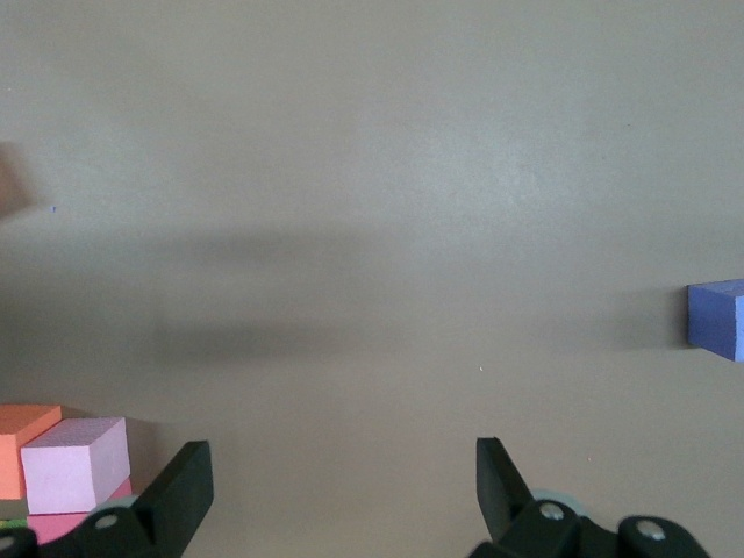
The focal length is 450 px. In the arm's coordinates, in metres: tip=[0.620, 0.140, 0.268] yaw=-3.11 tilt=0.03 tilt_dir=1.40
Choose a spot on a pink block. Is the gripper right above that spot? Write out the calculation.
Pink block: at (50, 528)
Going straight down, the gripper lands at: (362, 302)
Gap right in the picture ≈ -0.281 m
Gap up in the picture ≈ -0.191 m
Picture right, in the arm's axes = (cos(yaw), sin(yaw)) = (cos(-3.11), sin(-3.11)) = (-1.000, -0.032)
Picture up, in the arm's axes = (-sin(yaw), cos(yaw)) = (0.032, -1.000)
Move = gap right · picture right + gap up · picture up = -0.281 · (-1.000, -0.032) + (-0.191) · (0.032, -1.000) = (0.275, 0.200) m
Target = tip + move = (0.620, 0.140) + (0.275, 0.200) = (0.895, 0.340) m
Length of the move = √(0.275² + 0.200²) = 0.340 m
Lined up (within 0.02 m)? 0.340 ≥ 0.02, so no
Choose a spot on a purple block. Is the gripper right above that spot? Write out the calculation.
Purple block: at (76, 464)
Going straight down, the gripper lands at: (362, 302)
Gap right in the picture ≈ -0.251 m
Gap up in the picture ≈ -0.130 m
Picture right, in the arm's axes = (cos(yaw), sin(yaw)) = (cos(-3.11), sin(-3.11)) = (-1.000, -0.032)
Picture up, in the arm's axes = (-sin(yaw), cos(yaw)) = (0.032, -1.000)
Move = gap right · picture right + gap up · picture up = -0.251 · (-1.000, -0.032) + (-0.130) · (0.032, -1.000) = (0.247, 0.138) m
Target = tip + move = (0.620, 0.140) + (0.247, 0.138) = (0.867, 0.278) m
Length of the move = √(0.247² + 0.138²) = 0.283 m
Lined up (within 0.02 m)? 0.283 ≥ 0.02, so no
